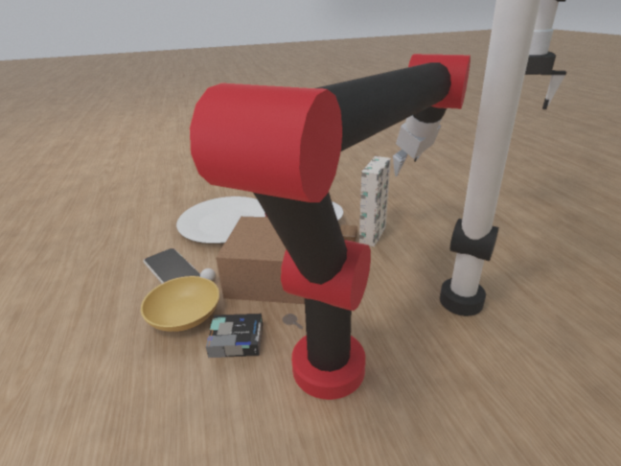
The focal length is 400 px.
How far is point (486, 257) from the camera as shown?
2.132ft

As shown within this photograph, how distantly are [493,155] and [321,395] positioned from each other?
1.364ft

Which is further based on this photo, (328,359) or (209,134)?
(328,359)

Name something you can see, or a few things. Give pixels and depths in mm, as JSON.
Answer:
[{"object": "box", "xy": [374, 199], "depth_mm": 862}, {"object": "plate", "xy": [217, 218], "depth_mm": 1056}, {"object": "bowl", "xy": [180, 303], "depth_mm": 768}, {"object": "phone", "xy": [170, 266], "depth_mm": 868}]

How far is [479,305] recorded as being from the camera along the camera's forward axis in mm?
707

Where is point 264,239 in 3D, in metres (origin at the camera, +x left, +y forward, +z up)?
(0.092, 0.779, -0.013)

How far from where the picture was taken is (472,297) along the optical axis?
2.327 feet

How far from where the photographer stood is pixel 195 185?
49.29 inches

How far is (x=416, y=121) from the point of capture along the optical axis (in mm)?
751

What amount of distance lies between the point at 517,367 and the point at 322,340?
0.319 meters

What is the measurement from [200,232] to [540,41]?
0.814 metres

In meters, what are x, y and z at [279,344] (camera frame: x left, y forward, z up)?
(0.053, 0.676, -0.189)

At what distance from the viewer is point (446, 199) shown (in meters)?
1.113

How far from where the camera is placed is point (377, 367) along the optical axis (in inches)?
24.74

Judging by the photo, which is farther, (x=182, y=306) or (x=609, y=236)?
(x=609, y=236)

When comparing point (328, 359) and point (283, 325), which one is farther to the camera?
point (283, 325)

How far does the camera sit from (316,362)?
581 mm

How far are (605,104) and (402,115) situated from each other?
200.4 centimetres
